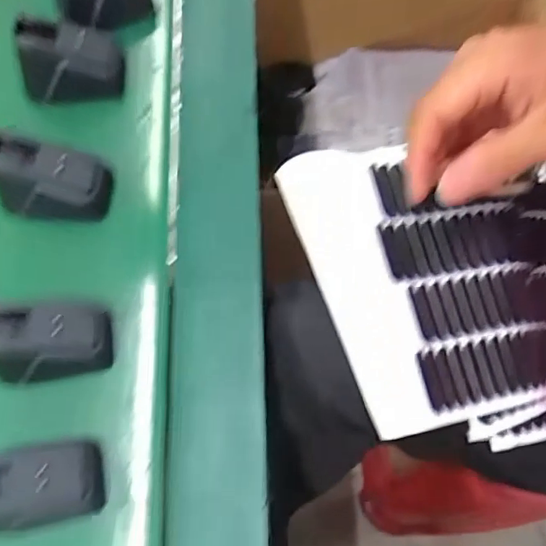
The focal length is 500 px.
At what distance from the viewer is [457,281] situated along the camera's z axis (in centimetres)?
30.2

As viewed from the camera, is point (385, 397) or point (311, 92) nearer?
point (385, 397)

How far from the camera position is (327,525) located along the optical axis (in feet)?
2.88

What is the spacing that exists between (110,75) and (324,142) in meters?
0.56

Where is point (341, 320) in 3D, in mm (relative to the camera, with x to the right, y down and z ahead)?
(40, 29, 285)

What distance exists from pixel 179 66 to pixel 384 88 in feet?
2.03

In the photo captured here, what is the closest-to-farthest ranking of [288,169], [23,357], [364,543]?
[23,357]
[288,169]
[364,543]

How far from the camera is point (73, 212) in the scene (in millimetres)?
318

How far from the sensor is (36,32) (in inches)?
13.49

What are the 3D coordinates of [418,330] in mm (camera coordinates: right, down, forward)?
(83, 34, 282)

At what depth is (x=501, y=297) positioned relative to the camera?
307mm

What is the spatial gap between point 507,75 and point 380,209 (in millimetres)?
90

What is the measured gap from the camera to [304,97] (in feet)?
3.07

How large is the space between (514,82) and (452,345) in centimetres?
13.6

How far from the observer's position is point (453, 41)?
3.037ft

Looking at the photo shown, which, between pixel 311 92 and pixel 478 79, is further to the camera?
pixel 311 92

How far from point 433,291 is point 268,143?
0.60 metres

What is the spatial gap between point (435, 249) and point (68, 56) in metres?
0.26

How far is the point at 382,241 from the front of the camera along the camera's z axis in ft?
0.98

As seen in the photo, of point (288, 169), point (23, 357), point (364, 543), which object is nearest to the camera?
point (23, 357)

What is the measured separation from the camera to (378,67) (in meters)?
0.93

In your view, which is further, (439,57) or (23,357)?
(439,57)

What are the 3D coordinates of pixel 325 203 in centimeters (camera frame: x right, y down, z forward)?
(3.1, -3.8, 30.4)
